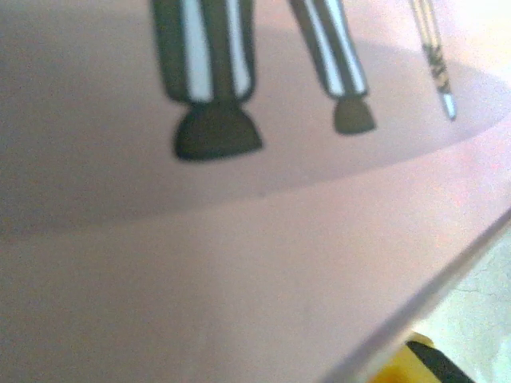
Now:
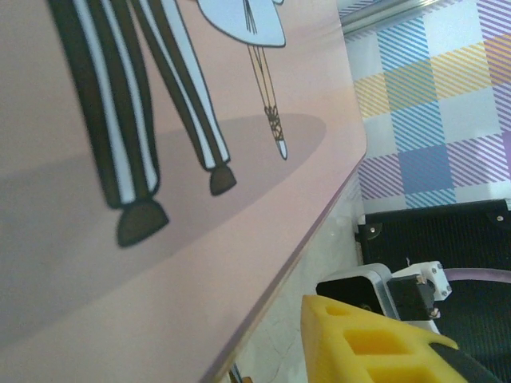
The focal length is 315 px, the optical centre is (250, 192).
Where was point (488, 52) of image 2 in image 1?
out of view
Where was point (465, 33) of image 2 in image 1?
out of view
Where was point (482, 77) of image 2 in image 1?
out of view
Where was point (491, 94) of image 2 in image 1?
out of view
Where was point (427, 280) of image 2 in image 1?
out of view
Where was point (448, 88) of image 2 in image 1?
out of view
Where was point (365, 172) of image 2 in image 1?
out of view
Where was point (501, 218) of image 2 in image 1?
out of view
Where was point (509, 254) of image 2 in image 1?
out of view
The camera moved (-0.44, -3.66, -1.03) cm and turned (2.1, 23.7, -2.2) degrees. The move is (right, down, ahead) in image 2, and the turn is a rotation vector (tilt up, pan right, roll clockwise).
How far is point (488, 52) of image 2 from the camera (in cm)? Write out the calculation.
In image 1: out of view, so can't triangulate
Depth by eye ≈ 57.8 cm
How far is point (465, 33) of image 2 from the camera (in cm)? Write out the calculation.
In image 1: out of view, so can't triangulate
Depth by eye ≈ 59.5 cm
